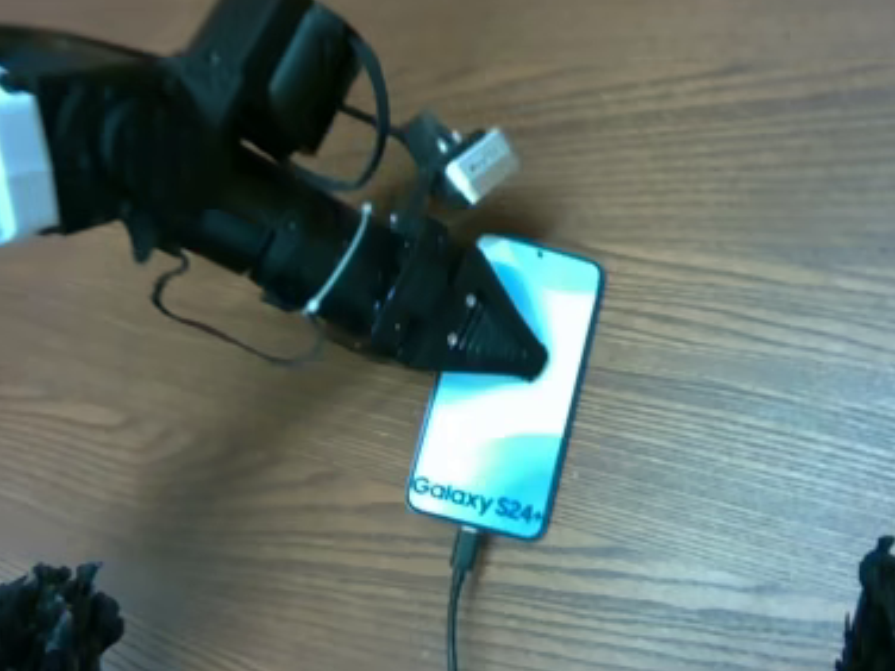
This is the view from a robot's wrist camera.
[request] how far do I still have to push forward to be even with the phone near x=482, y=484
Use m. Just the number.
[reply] 0.271
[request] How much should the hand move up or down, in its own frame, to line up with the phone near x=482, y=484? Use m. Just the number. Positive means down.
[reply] 0.176
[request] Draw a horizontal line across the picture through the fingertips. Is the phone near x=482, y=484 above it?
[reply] yes
